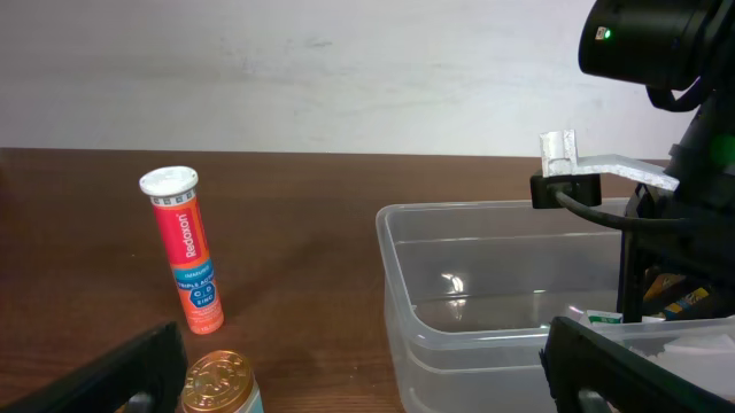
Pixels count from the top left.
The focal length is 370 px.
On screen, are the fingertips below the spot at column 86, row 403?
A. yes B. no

B

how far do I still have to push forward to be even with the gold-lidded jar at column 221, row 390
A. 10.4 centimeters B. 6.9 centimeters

B

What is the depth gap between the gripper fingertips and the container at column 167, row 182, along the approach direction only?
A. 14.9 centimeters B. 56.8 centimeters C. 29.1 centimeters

A

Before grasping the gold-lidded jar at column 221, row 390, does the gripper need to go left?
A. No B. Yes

B

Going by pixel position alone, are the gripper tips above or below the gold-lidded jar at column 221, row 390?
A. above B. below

A

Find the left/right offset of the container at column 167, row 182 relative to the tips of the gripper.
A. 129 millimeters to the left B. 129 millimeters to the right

A

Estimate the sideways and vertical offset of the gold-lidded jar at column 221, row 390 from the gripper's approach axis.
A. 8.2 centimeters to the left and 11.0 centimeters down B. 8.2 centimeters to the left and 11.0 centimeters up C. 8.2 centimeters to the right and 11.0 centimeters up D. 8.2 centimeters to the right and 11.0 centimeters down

A

